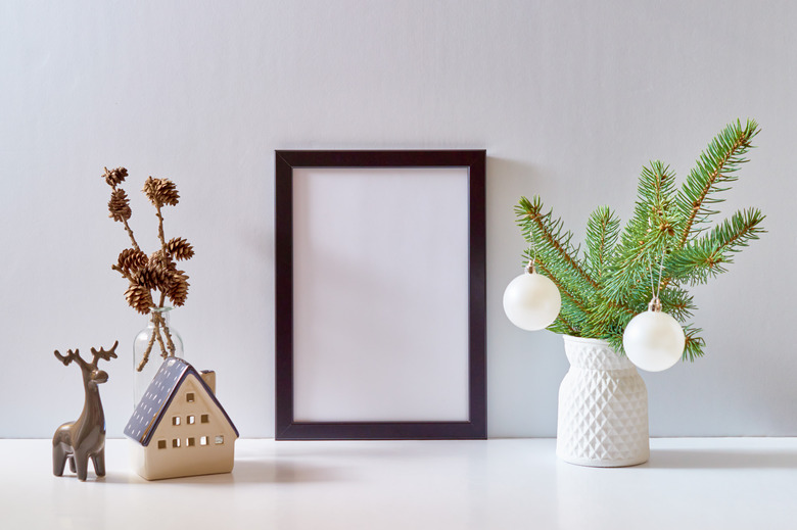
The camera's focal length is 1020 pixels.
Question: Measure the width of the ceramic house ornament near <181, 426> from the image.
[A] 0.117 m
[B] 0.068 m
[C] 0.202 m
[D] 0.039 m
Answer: A

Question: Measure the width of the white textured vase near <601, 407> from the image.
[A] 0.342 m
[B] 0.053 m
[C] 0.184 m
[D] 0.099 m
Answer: D

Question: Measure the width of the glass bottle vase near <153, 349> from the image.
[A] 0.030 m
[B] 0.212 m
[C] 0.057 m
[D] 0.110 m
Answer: C

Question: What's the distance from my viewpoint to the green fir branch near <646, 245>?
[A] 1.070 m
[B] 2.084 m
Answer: A

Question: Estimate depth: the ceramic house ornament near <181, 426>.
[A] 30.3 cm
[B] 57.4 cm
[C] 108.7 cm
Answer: C

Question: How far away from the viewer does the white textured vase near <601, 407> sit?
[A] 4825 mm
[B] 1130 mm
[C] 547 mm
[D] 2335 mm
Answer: B

